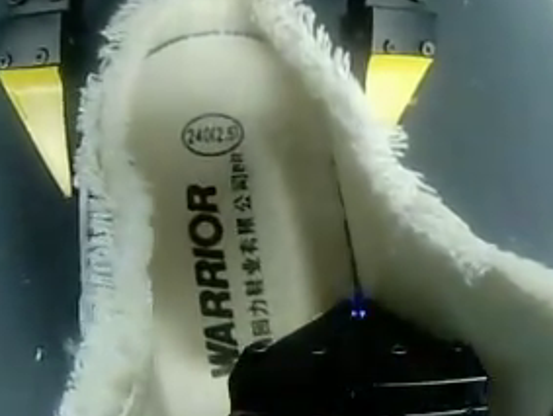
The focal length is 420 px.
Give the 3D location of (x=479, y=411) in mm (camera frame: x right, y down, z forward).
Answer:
(34, 38, 62)

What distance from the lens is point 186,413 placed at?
0.342ft

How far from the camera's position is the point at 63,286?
12.1 cm

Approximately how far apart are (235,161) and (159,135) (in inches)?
0.92

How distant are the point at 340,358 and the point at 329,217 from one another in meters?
0.042

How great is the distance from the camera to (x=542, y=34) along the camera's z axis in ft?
0.569

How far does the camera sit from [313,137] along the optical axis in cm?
11.3

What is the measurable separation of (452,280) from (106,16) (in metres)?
0.143

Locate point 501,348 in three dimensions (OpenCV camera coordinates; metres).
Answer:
(0.041, 0.028, 0.066)

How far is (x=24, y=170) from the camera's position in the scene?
0.123 metres

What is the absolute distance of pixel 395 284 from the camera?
0.299 feet

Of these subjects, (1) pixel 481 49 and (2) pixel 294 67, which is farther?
(1) pixel 481 49

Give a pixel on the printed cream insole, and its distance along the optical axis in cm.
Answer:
(188,247), 11.2 cm

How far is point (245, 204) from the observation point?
0.116 m

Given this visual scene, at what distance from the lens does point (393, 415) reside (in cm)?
6.5

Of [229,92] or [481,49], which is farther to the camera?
[481,49]

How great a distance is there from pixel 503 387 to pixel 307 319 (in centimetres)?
5.7

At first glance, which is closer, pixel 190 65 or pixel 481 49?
pixel 190 65
